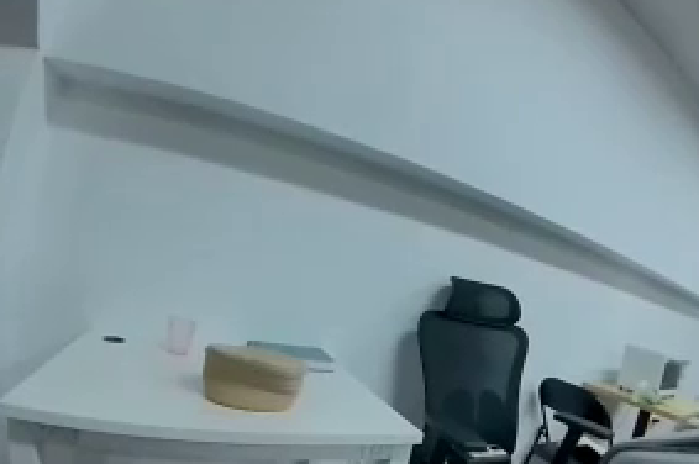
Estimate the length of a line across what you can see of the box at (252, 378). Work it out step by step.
Actual span ≈ 20.6 cm
Opposite edges: (203, 378), (302, 378)
Span in the image = 302 - 203 = 99 px
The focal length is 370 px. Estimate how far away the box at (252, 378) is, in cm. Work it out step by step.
Distance = focal length × actual span / span in the image = 370 × 20.6 / 99 = 77.0 cm
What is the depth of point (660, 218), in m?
2.15
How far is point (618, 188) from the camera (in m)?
1.86
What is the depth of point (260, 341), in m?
1.18
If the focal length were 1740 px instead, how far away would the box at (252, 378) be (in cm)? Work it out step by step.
Distance = focal length × actual span / span in the image = 1740 × 20.6 / 99 = 362.1 cm
